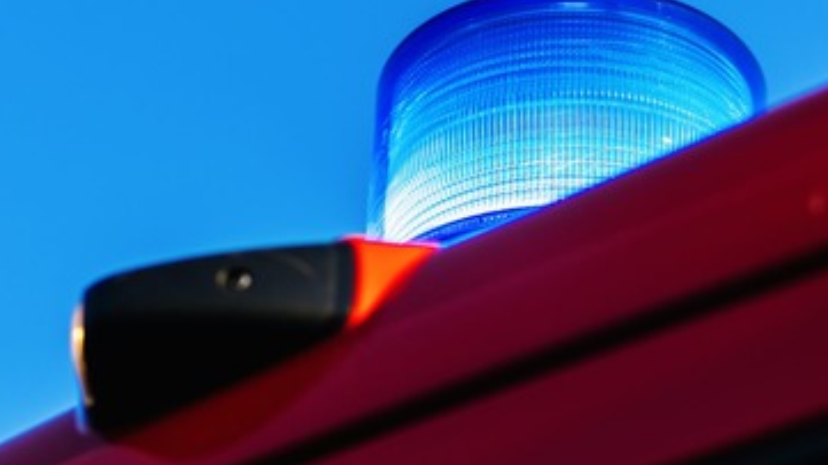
Depth reading at the glowing blue lens near <542, 104>?
(a) 4.15 m (b) 1.23 m (c) 2.26 m (d) 7.62 m
b
Which of point <269, 434> and point <393, 97> is at the greater distance from the camera?
(a) point <269, 434> (b) point <393, 97>
b
I'm trying to figure out if point <673, 287> or point <521, 191> is closer to the camera. Which?
(a) point <673, 287> (b) point <521, 191>
a
